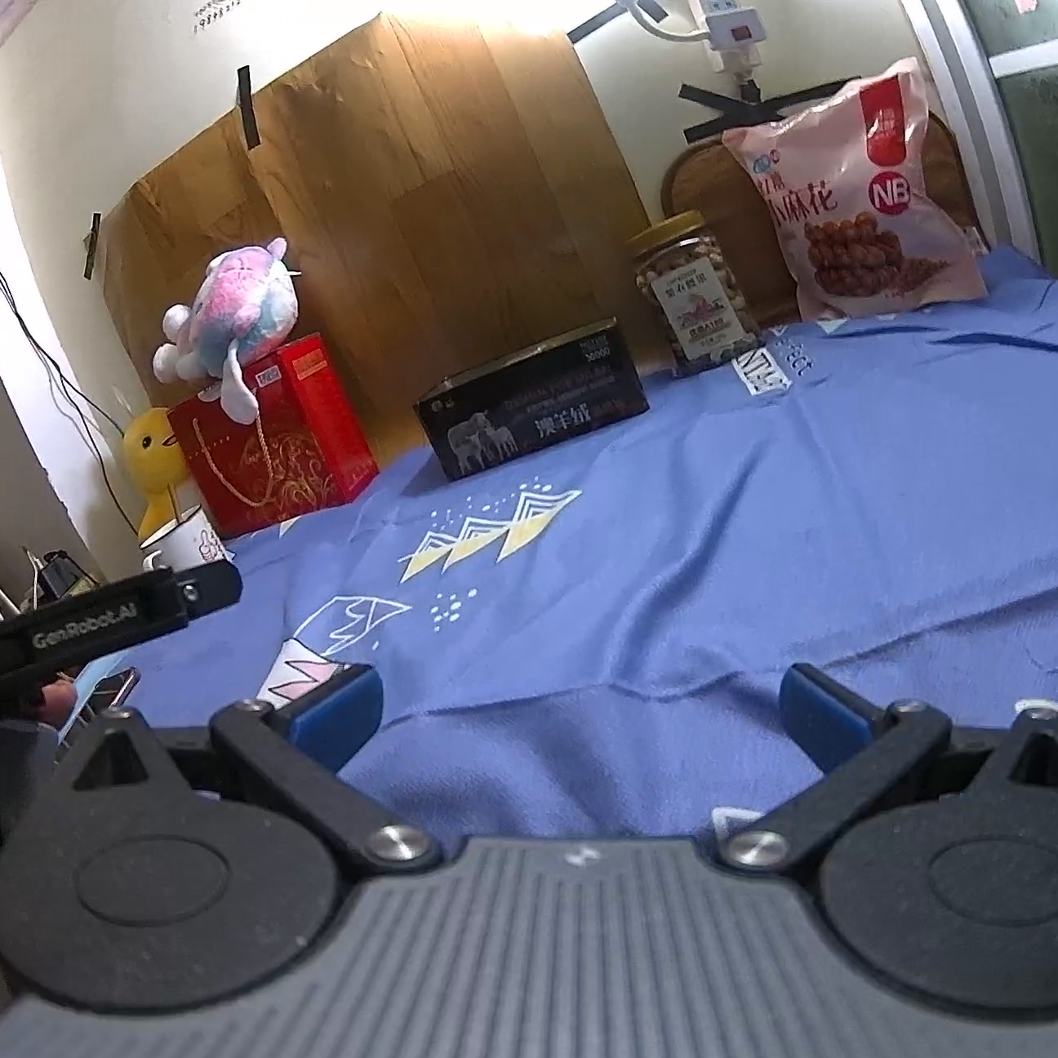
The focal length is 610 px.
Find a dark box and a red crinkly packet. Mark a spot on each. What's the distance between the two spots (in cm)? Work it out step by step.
Dark box: at (510, 406), depth: about 53.2 cm
Red crinkly packet: at (837, 171), depth: about 45.2 cm
Difference across the image: about 37.2 cm
Depth difference = 53.2 - 45.2 = 8.0 cm
Total distance = sqrt(difference across the image^2 + depth difference^2) = sqrt(37.2^2 + 8.0^2) = 38.1 cm
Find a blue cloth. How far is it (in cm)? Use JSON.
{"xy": [991, 506], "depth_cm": 23.2}
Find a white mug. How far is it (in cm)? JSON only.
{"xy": [184, 543], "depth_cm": 53.9}
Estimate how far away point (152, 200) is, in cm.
58.7
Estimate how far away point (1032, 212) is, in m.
0.456
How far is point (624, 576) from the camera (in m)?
0.300
